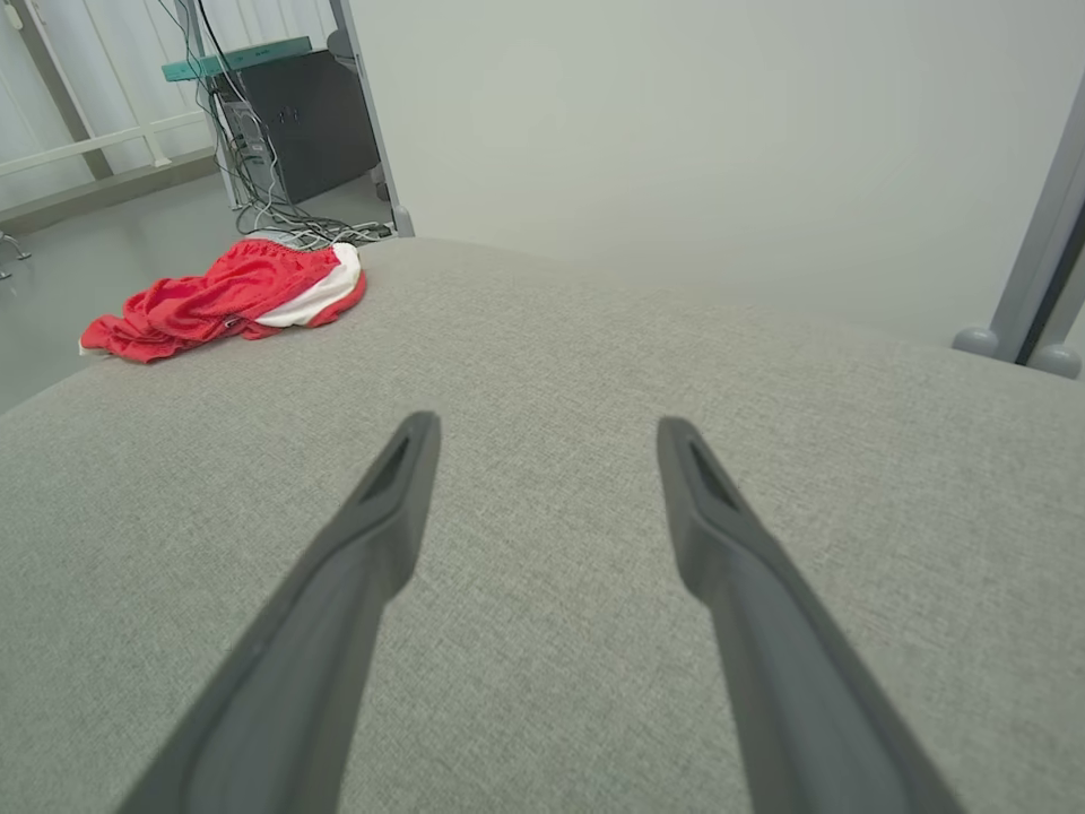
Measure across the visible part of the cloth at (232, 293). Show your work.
True size ~ 23.5 cm
Edges: (93, 323), (359, 266)
Apparent size = sqrt((359 - 93)**2 + (323 - 266)**2) = 272 px
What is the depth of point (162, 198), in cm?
264.3
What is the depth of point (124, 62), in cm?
240.9
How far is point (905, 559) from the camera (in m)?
0.210
